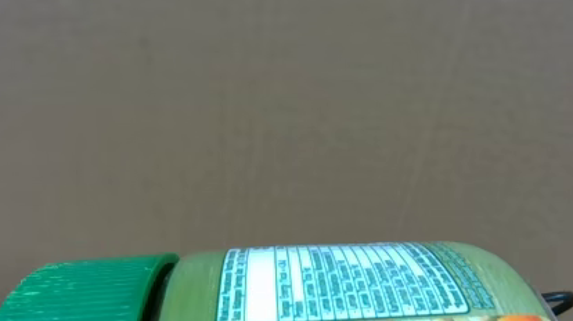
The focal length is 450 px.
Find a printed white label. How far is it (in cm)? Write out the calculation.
Pixel: (312, 284)
Endpoints: (220, 287), (452, 278)
Size in pixels = sqrt((452 - 220)^2 + (287 - 278)^2) = 232 px
Actual size ≈ 3.9 cm
Depth = focal length * actual size / size in pixels = 450 * 3.9 / 232 = 7.6 cm
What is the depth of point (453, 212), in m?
0.241
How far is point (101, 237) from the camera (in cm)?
24.8
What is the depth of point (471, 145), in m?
0.219
